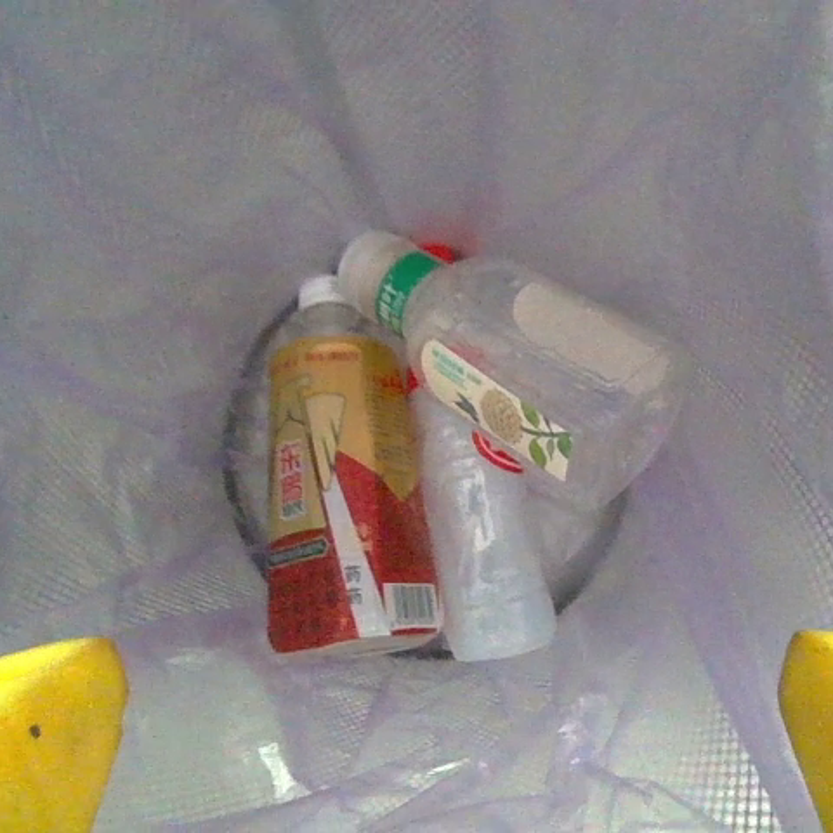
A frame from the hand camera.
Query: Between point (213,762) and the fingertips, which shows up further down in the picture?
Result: Point (213,762) is further down in the picture.
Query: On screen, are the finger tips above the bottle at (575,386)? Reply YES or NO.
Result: NO.
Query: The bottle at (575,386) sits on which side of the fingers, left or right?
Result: Pretty sure it's right.
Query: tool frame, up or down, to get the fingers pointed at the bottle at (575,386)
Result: Go down.
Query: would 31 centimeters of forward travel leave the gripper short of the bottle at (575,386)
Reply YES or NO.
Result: NO
